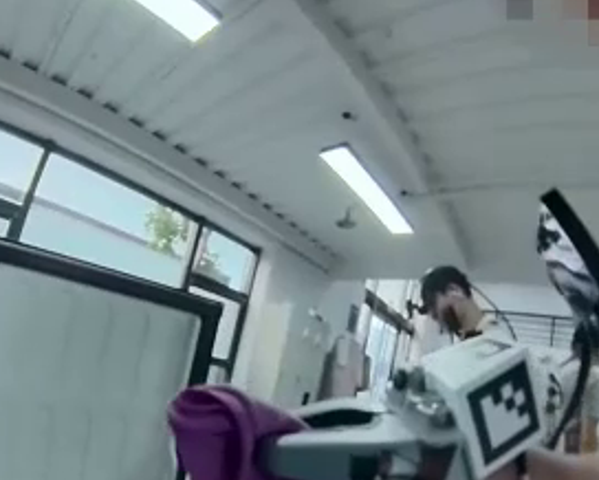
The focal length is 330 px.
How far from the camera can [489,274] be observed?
358.2 centimetres

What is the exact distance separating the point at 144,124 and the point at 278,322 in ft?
7.999

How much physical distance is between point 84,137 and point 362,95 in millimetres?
2110

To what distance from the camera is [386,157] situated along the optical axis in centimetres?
268.6

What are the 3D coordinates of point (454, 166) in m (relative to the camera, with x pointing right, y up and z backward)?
(1.181, 0.607, -2.604)

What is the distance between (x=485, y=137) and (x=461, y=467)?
2.524 m

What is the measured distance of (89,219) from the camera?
2.680 meters

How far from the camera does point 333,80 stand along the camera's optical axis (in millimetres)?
2105

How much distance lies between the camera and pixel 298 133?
2.637m

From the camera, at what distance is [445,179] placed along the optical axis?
9.083ft

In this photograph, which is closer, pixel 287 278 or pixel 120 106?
pixel 120 106

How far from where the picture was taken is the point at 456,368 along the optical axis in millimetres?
200

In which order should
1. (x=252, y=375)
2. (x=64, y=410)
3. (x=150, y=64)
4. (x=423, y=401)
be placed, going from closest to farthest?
(x=423, y=401) → (x=64, y=410) → (x=150, y=64) → (x=252, y=375)

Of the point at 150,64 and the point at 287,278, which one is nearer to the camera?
the point at 150,64

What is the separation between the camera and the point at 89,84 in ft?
7.420

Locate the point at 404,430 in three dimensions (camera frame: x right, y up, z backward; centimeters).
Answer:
(7.0, -11.5, -18.3)

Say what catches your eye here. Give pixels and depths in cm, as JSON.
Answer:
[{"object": "purple wad", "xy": [227, 439], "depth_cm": 16.1}]

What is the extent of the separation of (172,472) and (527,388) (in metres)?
0.516
